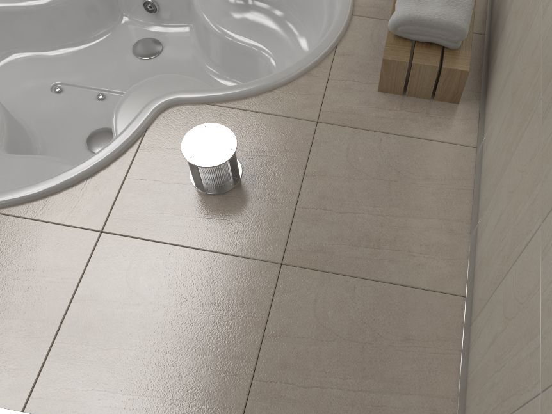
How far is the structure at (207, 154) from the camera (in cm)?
158.7
